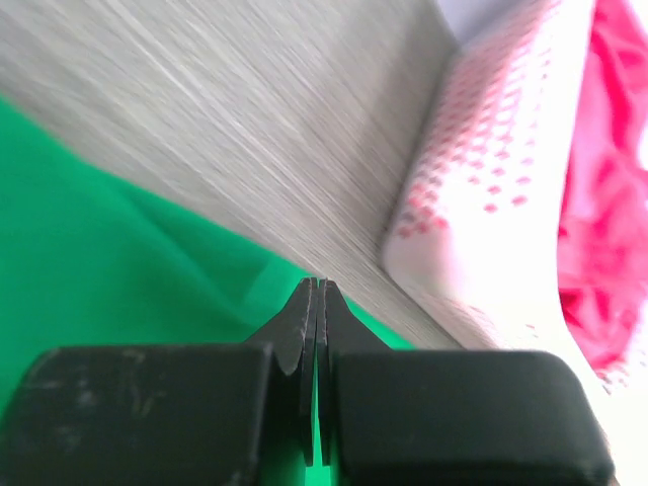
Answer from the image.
Please compare point (141, 188) and point (426, 154) and say which is nearer to the camera.
A: point (141, 188) B: point (426, 154)
A
Please compare point (321, 104) and point (392, 26) and say which is nearer to the camera.
A: point (321, 104) B: point (392, 26)
A
Please compare point (598, 174) and point (313, 226) and say which is nearer to the camera.
A: point (313, 226) B: point (598, 174)
A
